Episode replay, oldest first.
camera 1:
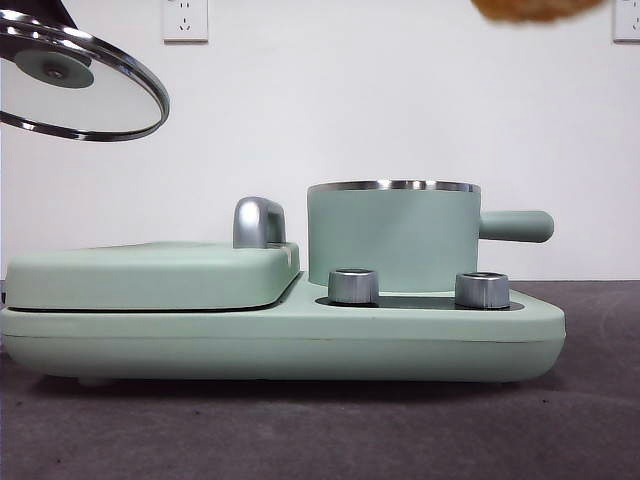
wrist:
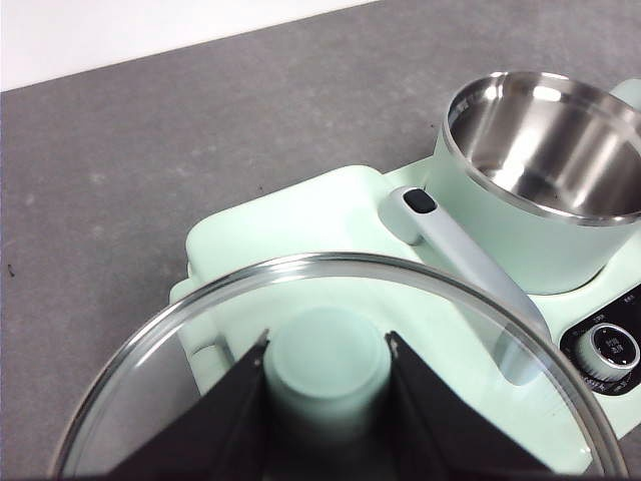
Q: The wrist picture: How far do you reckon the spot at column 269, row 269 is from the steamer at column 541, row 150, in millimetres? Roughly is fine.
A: around 315 mm
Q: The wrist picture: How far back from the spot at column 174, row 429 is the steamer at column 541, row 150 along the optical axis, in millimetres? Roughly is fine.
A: around 321 mm
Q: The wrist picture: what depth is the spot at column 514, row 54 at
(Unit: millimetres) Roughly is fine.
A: around 647 mm
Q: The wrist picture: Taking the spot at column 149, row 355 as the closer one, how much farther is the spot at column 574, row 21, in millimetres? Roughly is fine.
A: around 550 mm
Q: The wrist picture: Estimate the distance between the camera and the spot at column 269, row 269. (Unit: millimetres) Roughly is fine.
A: around 183 mm
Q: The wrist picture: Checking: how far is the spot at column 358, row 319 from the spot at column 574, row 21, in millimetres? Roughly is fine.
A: around 796 mm
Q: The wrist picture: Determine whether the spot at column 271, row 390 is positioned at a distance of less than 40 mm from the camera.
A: no
